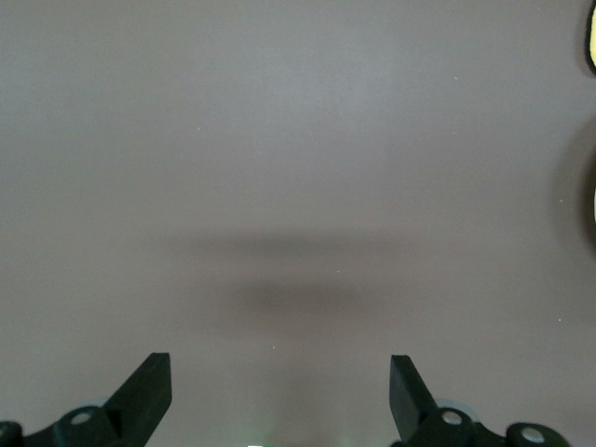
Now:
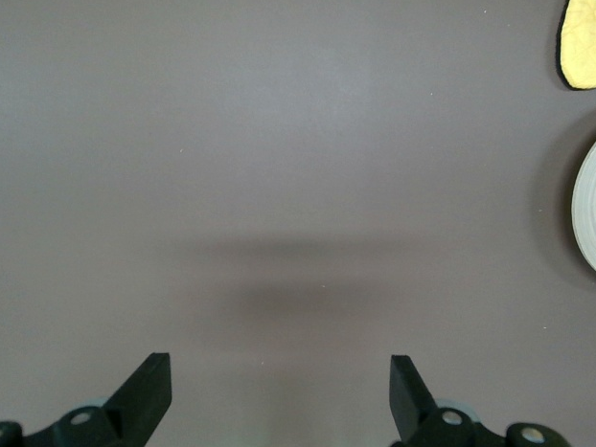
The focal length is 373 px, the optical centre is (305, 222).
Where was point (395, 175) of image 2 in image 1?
[415, 161]
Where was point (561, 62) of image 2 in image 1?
[591, 48]
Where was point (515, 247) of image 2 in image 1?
[535, 238]
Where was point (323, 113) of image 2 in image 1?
[344, 95]
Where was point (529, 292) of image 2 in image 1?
[546, 284]
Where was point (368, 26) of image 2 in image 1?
[393, 6]
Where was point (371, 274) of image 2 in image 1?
[387, 262]
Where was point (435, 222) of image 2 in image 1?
[454, 210]
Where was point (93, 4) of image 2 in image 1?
out of view
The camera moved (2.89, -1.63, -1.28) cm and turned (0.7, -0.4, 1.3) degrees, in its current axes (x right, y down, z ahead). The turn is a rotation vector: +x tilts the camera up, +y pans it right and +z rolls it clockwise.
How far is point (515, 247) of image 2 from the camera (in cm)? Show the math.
Same point in image 1: (535, 238)
Lens distortion: small
Corrected for the turn = (535, 238) rotated by (-0.7, 0.4, -1.3) degrees = (539, 237)
Disparity in x = 539 - 515 = 24 px
Pixels from centre = 539 - 305 = 234 px
Depth = (focal length × move right - pixels from centre × move ahead) / disparity = (373 × 2.89 - 234 × (-1.28)) / 24 = (1077.97 - (-299.52)) / 24 = 1377.49 / 24 = 57.4 cm
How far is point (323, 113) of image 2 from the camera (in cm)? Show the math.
Same point in image 1: (344, 95)
Lens distortion: small
Corrected for the turn = (344, 95) rotated by (-0.7, 0.4, -1.3) degrees = (344, 99)
Disparity in x = 344 - 323 = 21 px
Pixels from centre = 344 - 305 = 39 px
Depth = (focal length × move right - pixels from centre × move ahead) / disparity = (373 × 2.89 - 39 × (-1.28)) / 21 = (1077.97 - (-49.92)) / 21 = 1127.89 / 21 = 53.7 cm
